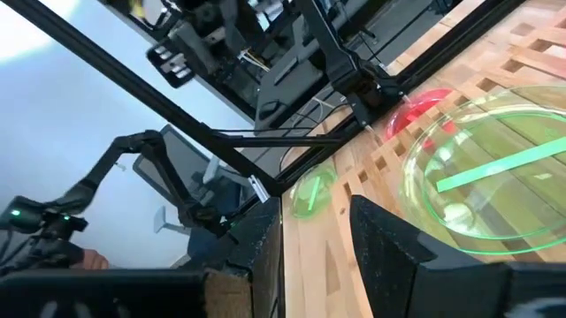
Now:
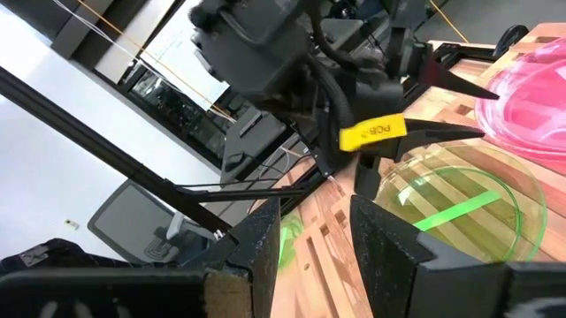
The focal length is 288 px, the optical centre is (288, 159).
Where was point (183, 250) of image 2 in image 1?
[219, 194]
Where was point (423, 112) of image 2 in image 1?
[481, 56]
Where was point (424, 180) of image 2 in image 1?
[481, 126]
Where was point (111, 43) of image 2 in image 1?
out of view
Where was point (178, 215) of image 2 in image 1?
[213, 161]
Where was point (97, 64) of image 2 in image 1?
[132, 9]
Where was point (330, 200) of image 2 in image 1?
[366, 150]
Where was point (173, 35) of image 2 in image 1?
out of view
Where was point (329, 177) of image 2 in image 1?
[366, 126]
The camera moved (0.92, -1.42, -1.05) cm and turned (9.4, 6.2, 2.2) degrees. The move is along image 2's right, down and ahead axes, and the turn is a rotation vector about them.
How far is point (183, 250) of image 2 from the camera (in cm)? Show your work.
Same point in image 1: (219, 194)
Lens distortion: small
With the camera's turn undone = (219, 194) rotated by (-9.4, -6.2, -2.2) degrees = (184, 249)
Disparity in x = 184 - 183 = 1 px, too small to triangulate
Estimated depth ≈ 200.9 cm
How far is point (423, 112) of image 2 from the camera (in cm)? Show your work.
Same point in image 1: (481, 56)
Lens distortion: small
With the camera's turn undone = (481, 56) rotated by (-9.4, -6.2, -2.2) degrees = (429, 105)
Disparity in y = 105 - 112 = -7 px, too small to triangulate
Estimated depth ≈ 65.0 cm
